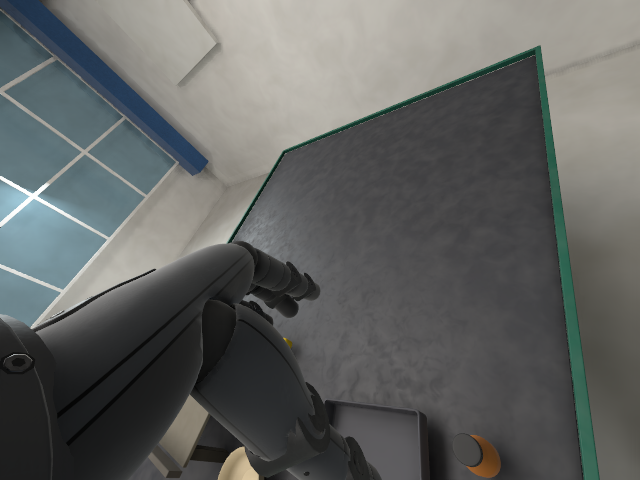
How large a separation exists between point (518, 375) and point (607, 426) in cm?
90.5

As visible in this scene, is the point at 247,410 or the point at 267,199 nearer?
the point at 247,410

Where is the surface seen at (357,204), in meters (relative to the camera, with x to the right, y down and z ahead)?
(0.142, -0.135, 1.004)

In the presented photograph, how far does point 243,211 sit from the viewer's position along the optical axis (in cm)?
389.6

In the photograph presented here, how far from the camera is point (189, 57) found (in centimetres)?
294.4

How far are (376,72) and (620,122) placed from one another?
1.78 m

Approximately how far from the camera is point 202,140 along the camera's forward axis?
13.654 feet

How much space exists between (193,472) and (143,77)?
441.7 cm

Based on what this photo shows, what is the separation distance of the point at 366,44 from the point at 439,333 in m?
2.60

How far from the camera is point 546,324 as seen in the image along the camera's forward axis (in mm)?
481

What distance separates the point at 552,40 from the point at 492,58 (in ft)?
1.19

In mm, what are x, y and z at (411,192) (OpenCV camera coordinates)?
(304, -158, 878)

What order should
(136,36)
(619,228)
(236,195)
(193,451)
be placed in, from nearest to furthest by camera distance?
(193,451) < (619,228) < (136,36) < (236,195)

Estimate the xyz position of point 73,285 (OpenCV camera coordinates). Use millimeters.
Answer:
(-3091, 571, 3317)

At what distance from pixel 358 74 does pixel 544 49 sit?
1.43 m

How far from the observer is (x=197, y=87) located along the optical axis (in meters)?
3.34

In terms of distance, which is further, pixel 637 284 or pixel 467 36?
pixel 467 36

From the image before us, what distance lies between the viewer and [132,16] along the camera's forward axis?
2.77 meters

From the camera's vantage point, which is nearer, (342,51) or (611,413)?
(611,413)

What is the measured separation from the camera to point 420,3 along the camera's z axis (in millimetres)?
1983

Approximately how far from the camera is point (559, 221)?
0.55 m

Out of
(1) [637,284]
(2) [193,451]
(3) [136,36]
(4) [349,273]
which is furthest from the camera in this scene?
(3) [136,36]

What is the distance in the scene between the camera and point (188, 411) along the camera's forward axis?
0.67 m
